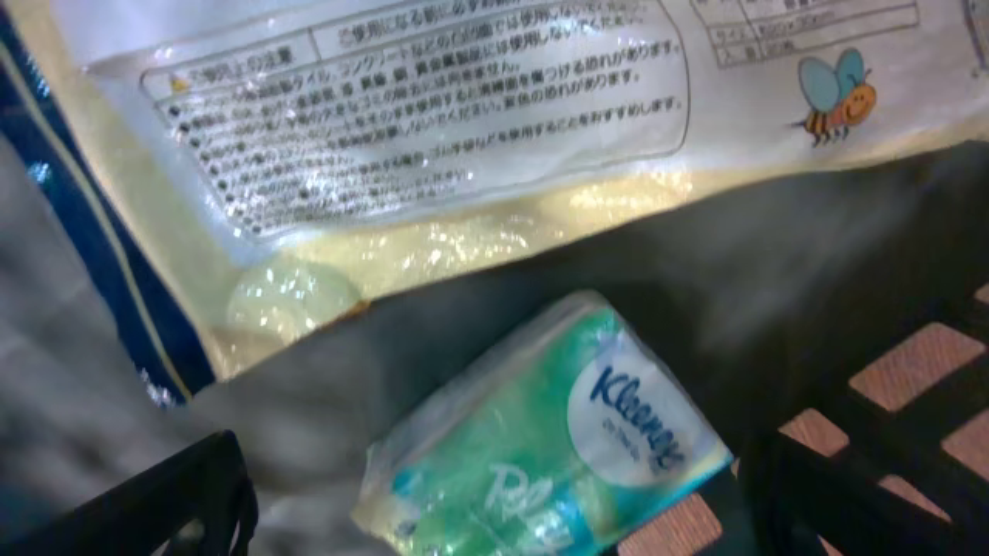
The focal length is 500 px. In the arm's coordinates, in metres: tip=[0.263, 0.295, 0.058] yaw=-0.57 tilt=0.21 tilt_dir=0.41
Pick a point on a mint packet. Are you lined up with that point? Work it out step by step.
Mint packet: at (561, 442)
Going straight down, the gripper lands at: (488, 438)
Offset right in the image ≈ 0.014 m
Offset up in the image ≈ 0.000 m
Image right, in the arm's axes = (cos(yaw), sin(yaw)) = (cos(-0.57), sin(-0.57)) = (0.842, -0.540)
Image up, in the arm's axes = (-sin(yaw), cos(yaw)) = (0.540, 0.842)
Move = offset right × image right + offset up × image up = 0.014 × (0.842, -0.540) + 0.000 × (0.540, 0.842) = (0.012, -0.008) m
New position = tip + move = (0.263, 0.295) + (0.012, -0.008) = (0.275, 0.287) m
Distance to move = √(0.012² + (-0.008)²) = 0.014 m
Lined up (within 0.02 m)? 0.014 < 0.02, so yes
